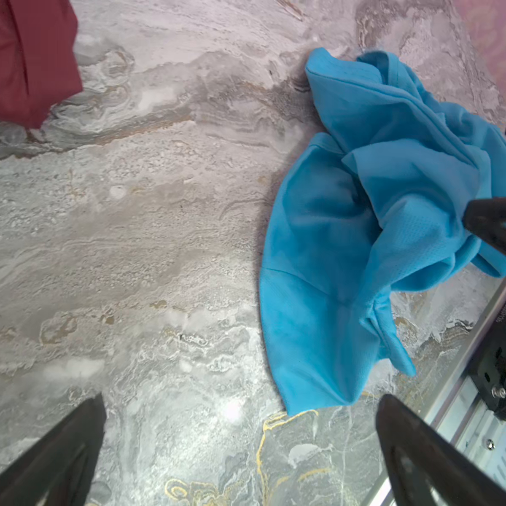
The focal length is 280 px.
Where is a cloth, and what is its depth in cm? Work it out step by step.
Pixel: (366, 234)
Edges: (359, 396), (430, 94)
Size in pixels = √((430 - 359)² + (396 - 94)²) = 310 px
Real size ≈ 29.7 cm
Distance from the camera = focal length × real size / size in pixels = 280 × 29.7 / 310 = 26.8 cm
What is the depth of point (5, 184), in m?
0.182
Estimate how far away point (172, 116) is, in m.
0.232
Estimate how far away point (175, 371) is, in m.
0.202
